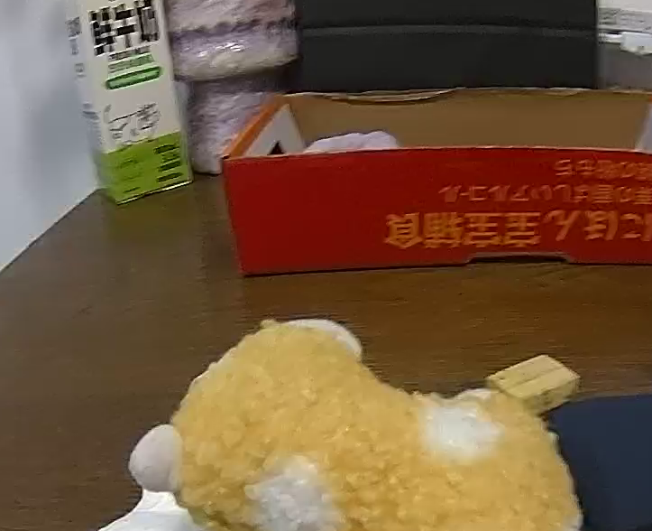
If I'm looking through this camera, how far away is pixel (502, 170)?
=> 0.354 m.
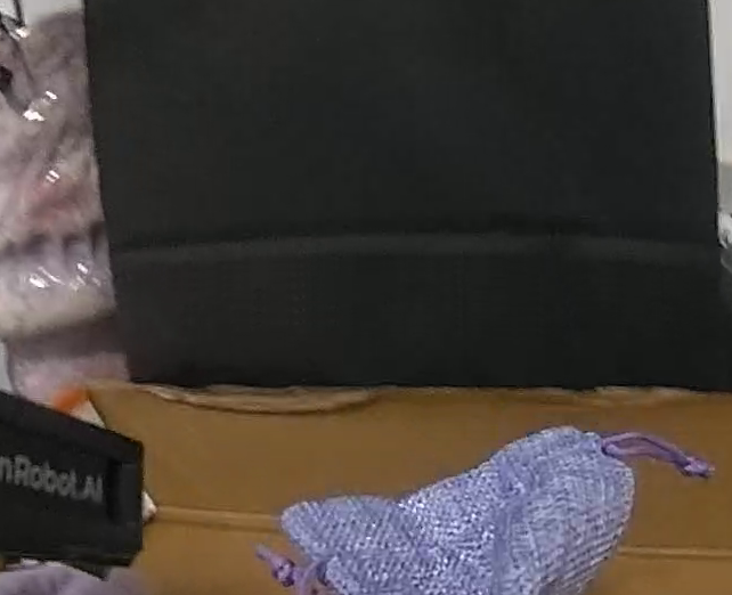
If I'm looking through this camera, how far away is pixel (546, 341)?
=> 0.301 m.
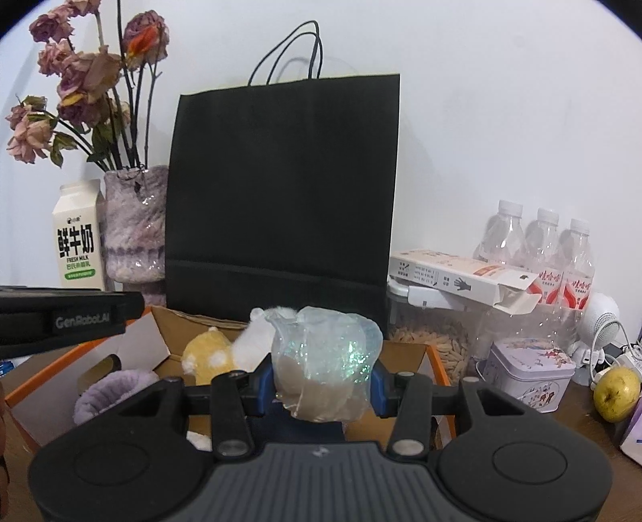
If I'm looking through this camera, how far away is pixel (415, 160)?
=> 0.344 m.
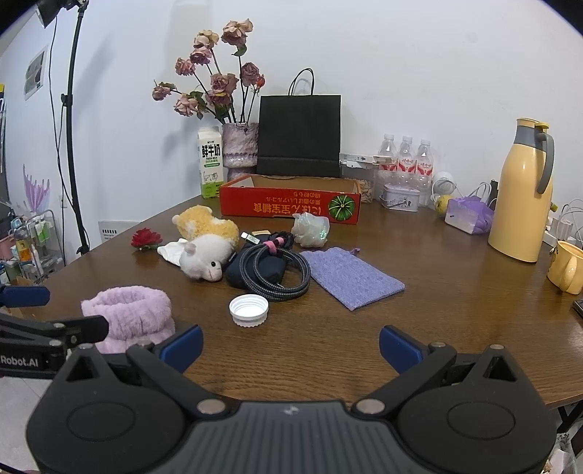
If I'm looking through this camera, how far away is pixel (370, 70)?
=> 0.703 m.
